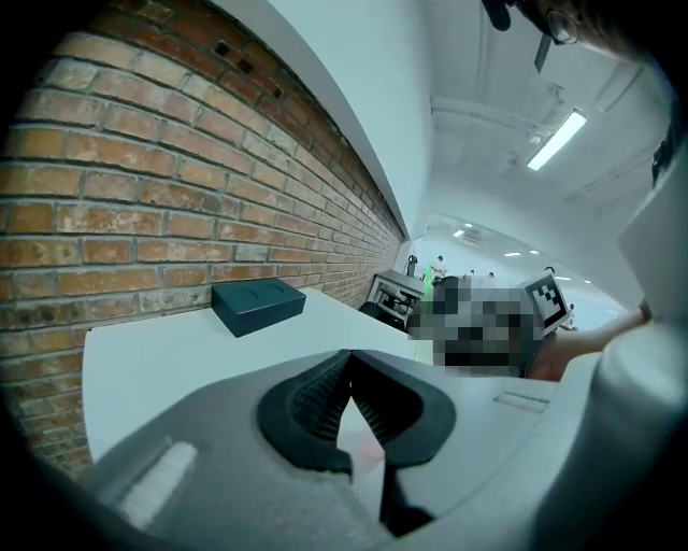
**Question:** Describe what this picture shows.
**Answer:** A wide-angle view past a black-tipped gripper shows a dark box-like object on a white table beside a brick wall, with a person's arm at the right and a pixelated patch near it.

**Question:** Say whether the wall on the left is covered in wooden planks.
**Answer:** No, it's brick.

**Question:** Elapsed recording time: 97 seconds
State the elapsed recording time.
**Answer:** The elapsed recording time is 97 seconds.

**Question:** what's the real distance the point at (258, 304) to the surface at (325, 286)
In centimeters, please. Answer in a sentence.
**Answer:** Between the point at (258, 304) and the surface at (325, 286), the distance is 58.6 centimeters.

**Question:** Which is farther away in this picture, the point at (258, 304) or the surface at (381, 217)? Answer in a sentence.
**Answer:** Depth comparison of the point at (258, 304) and the surface at (381, 217): the farther is the surface at (381, 217).

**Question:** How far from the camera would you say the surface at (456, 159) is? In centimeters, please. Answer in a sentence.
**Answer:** The estimated depth of the surface at (456, 159) from the camera is 227.0 centimeters.

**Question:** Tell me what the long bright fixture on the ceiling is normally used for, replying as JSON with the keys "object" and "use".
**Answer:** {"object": "ceiling light", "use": "lighting the room"}

